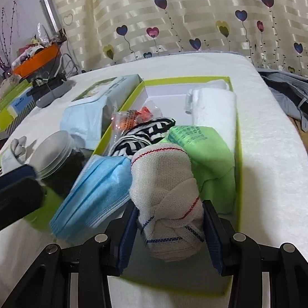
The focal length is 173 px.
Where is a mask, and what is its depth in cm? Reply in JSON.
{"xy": [96, 192], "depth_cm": 12.7}
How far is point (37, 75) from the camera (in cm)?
60.9
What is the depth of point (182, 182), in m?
0.11
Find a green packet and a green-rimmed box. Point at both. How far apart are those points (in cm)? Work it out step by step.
Green packet: at (205, 153), depth: about 12.1 cm
Green-rimmed box: at (237, 153), depth: about 14.6 cm
Offset across the image: about 3.6 cm
Depth offset = 14.6 - 12.1 = 2.5 cm
Distance = sqrt(offset across the image^2 + depth offset^2) = sqrt(3.6^2 + 2.5^2) = 4.4 cm
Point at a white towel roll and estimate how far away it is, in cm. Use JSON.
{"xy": [215, 108], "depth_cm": 15.9}
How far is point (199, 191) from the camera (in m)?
0.12
